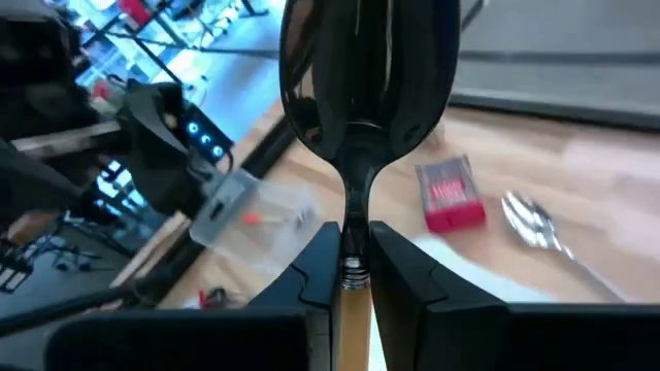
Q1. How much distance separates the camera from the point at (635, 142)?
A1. about 36.8 centimeters

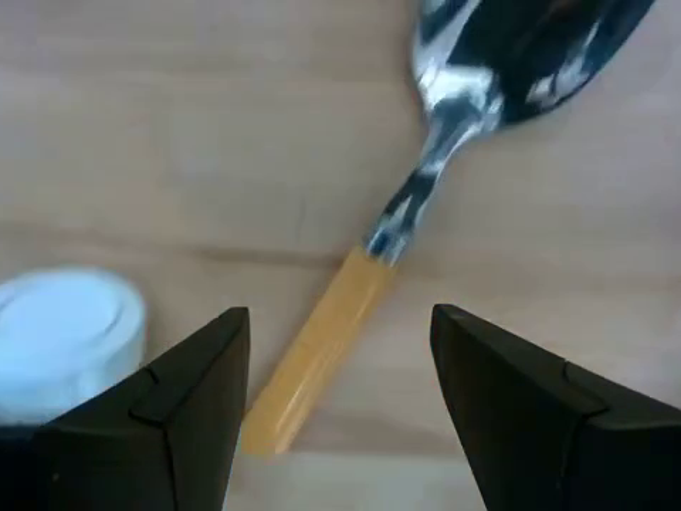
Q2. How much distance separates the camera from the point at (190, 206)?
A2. about 12.7 centimeters

